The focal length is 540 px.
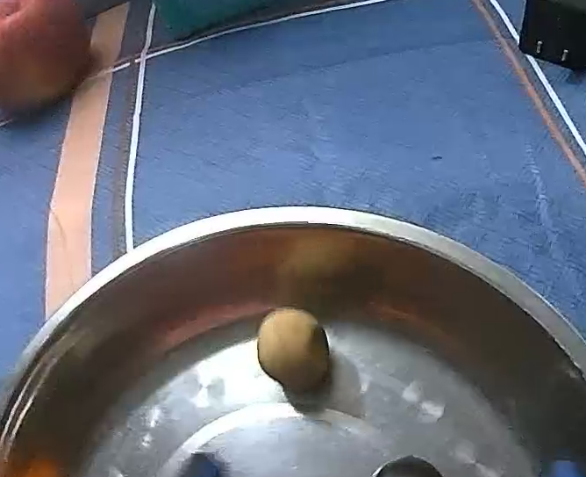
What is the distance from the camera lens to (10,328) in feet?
0.729

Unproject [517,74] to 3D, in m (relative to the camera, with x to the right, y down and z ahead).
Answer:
(0.105, -0.083, 0.238)

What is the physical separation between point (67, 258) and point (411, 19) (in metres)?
0.211

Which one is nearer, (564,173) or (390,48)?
(564,173)

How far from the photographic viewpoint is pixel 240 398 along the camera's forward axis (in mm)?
187

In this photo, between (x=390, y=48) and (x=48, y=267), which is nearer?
(x=48, y=267)

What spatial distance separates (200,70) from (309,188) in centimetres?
10.9

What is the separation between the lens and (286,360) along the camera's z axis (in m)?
0.174

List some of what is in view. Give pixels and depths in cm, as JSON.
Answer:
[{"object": "round steel bowl", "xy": [107, 314], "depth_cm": 18.9}]

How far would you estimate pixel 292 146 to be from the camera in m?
0.236

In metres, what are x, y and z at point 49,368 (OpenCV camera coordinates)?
(-0.092, 0.044, 0.182)

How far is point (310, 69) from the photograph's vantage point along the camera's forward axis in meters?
0.263

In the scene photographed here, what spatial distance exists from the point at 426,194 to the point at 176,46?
0.181 m

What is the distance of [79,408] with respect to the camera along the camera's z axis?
18.7 cm

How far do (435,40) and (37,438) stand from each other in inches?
10.08

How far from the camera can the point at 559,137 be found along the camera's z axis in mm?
213

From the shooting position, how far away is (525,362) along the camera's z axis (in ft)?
0.495

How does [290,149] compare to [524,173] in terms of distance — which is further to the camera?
[290,149]
